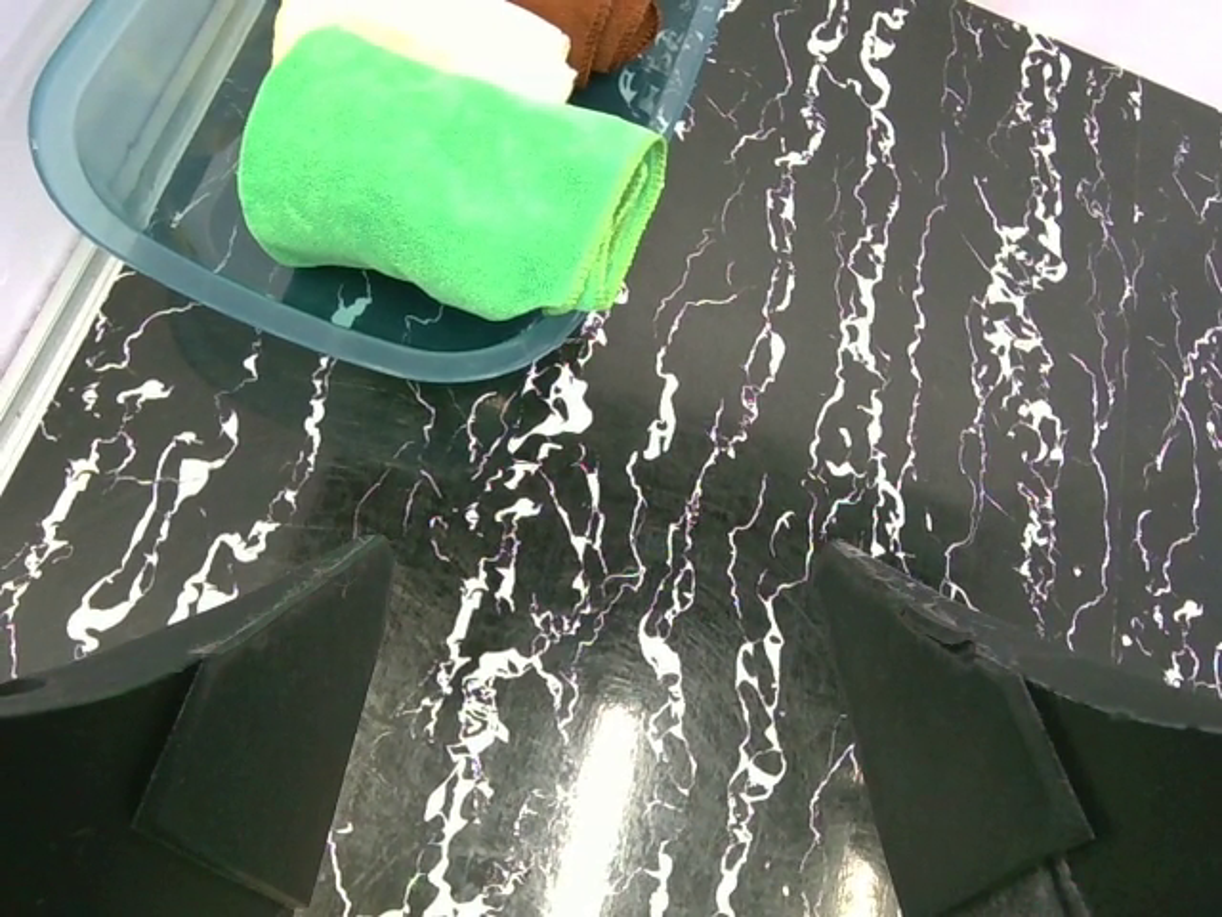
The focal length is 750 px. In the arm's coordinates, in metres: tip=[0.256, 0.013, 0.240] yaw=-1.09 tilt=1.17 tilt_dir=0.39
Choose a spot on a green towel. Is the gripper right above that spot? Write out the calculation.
Green towel: at (455, 186)
Going straight down, the gripper lands at: (508, 635)
Error right in the image ≈ -0.039 m
Error up in the image ≈ 0.175 m
Image right, in the arm's axes = (cos(yaw), sin(yaw)) = (cos(-1.09), sin(-1.09)) = (0.462, -0.887)
Image up, in the arm's axes = (-sin(yaw), cos(yaw)) = (0.887, 0.462)
Move = error right × image right + error up × image up = -0.039 × (0.462, -0.887) + 0.175 × (0.887, 0.462) = (0.137, 0.115) m
Target = tip + move = (0.256, 0.013) + (0.137, 0.115) = (0.393, 0.128) m
Length of the move = √(0.137² + 0.115²) = 0.179 m
Lined up (within 0.02 m)? 0.179 ≥ 0.02, so no
